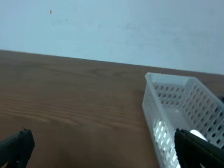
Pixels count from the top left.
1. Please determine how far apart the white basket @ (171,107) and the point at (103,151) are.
22.9 centimetres
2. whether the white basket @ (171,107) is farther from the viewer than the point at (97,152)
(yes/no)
yes
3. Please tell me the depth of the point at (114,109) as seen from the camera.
38.0 centimetres
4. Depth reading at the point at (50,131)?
29.2 centimetres
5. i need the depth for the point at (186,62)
61.7 centimetres
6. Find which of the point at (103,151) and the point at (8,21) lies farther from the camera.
the point at (8,21)
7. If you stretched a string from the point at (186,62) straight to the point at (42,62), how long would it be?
55.3 centimetres
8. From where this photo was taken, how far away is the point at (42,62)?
53.4 centimetres
